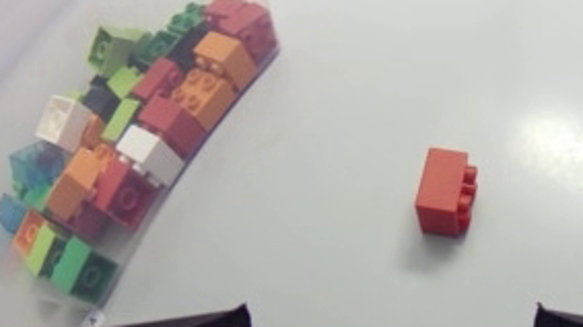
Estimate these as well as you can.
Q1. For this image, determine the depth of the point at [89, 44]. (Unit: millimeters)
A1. ~203 mm

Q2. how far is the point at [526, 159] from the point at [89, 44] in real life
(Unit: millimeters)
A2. ~229 mm

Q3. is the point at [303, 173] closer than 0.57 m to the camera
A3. Yes

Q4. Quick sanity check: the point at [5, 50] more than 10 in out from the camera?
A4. No

